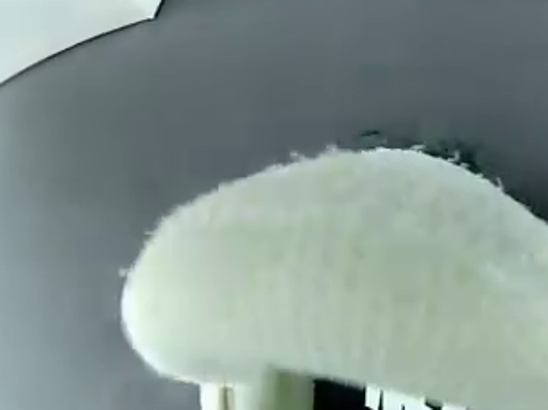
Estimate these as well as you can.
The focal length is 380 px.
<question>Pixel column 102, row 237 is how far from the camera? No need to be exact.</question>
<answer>7 in.</answer>
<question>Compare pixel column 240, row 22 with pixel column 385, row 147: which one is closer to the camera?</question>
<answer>Pixel column 385, row 147.</answer>
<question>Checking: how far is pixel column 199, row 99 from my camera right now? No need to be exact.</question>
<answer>7 in.</answer>
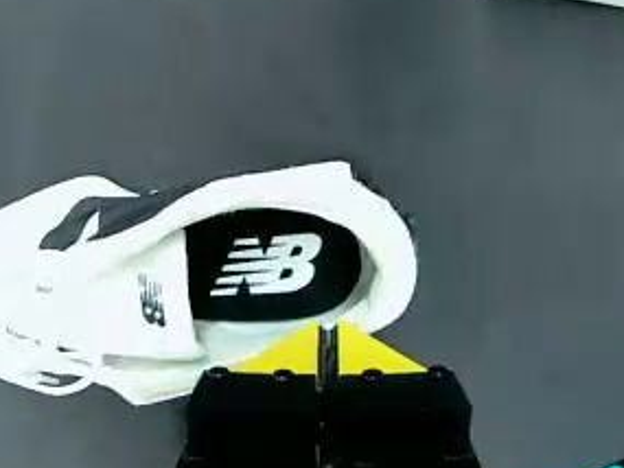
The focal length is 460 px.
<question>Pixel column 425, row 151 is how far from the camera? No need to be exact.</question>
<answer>11 in.</answer>
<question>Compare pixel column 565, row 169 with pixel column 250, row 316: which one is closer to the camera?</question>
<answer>Pixel column 250, row 316.</answer>
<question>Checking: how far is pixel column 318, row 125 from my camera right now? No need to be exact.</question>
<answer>11 in.</answer>
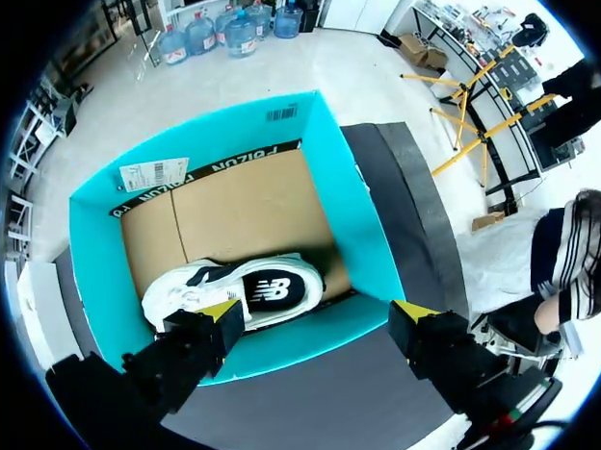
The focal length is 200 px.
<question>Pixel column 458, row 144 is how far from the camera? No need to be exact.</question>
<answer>53 in.</answer>
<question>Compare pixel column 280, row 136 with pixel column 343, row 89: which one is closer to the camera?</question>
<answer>Pixel column 280, row 136.</answer>
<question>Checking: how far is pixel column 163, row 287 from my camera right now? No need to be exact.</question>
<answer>10 in.</answer>
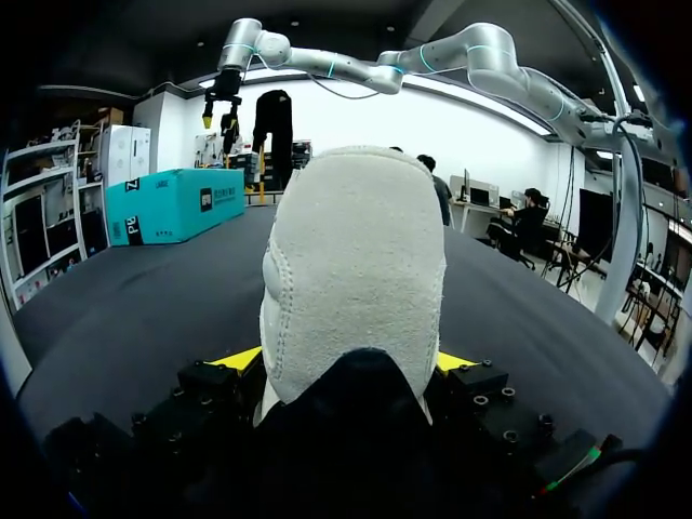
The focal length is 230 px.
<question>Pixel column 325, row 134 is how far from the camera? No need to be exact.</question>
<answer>111 in.</answer>
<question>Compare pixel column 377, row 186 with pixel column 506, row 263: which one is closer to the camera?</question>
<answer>Pixel column 377, row 186.</answer>
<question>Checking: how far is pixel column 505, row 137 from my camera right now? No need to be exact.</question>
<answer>108 in.</answer>
